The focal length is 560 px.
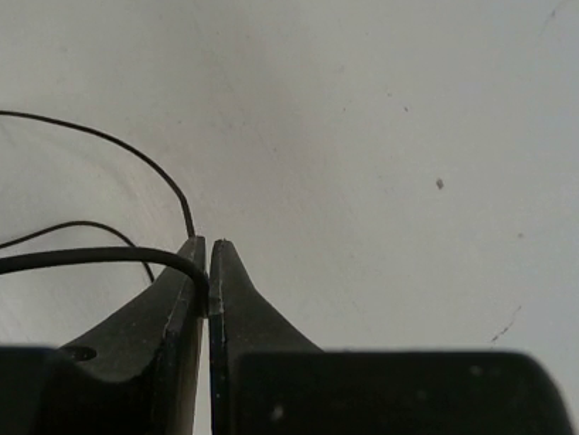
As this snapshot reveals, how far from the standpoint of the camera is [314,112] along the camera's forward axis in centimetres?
35.3

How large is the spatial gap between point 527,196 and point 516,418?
15.89 inches

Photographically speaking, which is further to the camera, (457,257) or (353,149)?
(457,257)

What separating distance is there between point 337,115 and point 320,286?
10.9cm

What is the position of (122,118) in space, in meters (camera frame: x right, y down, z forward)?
(-0.097, -0.058, 0.313)

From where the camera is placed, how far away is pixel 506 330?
39.8cm

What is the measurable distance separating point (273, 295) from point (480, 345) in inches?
5.94

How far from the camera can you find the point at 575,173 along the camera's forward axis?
421 millimetres

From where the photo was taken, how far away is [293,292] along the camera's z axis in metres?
0.346

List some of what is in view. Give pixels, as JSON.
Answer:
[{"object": "cord", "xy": [34, 258]}]

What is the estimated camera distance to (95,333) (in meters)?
0.084

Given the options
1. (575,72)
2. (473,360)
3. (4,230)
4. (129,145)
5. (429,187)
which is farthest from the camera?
(575,72)

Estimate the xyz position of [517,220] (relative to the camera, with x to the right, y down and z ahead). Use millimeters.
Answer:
(158, 2, 403)

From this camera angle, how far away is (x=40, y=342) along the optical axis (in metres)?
0.296

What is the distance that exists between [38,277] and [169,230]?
77 millimetres

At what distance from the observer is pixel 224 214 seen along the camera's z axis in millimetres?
332

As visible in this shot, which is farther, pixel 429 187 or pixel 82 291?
pixel 429 187

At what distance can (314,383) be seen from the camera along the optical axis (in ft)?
0.110
